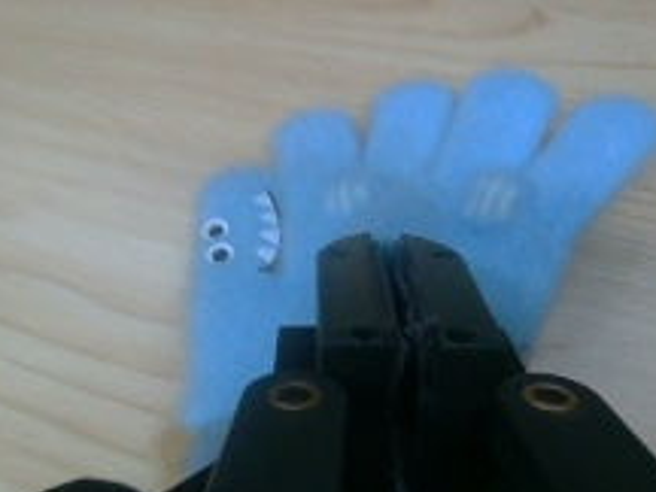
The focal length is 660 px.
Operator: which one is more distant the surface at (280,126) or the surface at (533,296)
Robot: the surface at (280,126)
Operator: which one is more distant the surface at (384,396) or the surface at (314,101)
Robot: the surface at (314,101)
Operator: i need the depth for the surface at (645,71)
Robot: around 6.9 in
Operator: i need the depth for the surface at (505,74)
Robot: around 6.8 in
